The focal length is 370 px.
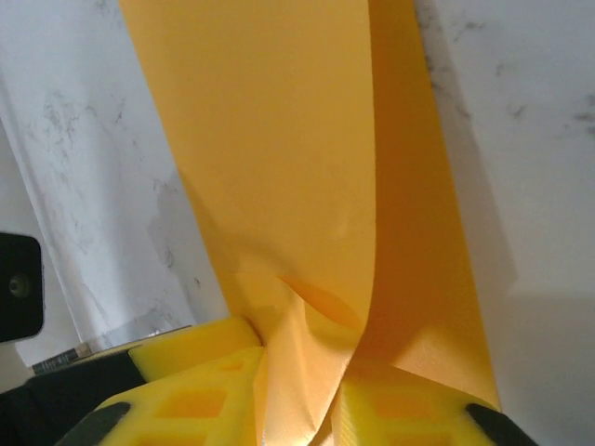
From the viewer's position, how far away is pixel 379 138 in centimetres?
7.1

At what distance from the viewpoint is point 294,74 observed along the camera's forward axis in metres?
0.083

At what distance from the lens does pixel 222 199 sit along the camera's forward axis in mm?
122

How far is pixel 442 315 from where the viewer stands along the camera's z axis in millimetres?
72

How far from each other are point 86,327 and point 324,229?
48.8 cm

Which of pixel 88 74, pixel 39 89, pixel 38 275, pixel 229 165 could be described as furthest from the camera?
pixel 39 89

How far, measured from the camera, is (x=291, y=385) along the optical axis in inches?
4.61

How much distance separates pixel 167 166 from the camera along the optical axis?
14.8 cm

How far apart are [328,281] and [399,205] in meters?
0.031

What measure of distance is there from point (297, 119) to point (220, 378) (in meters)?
0.060

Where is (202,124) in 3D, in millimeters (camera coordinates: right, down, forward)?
(-31, -33, 118)

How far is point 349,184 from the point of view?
0.080m

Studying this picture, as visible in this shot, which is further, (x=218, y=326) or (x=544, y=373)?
(x=218, y=326)

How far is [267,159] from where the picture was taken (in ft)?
0.325

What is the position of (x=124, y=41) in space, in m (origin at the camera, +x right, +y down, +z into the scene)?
(-0.068, -0.073, 0.143)

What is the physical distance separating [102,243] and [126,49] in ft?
0.556

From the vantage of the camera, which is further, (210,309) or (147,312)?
(147,312)
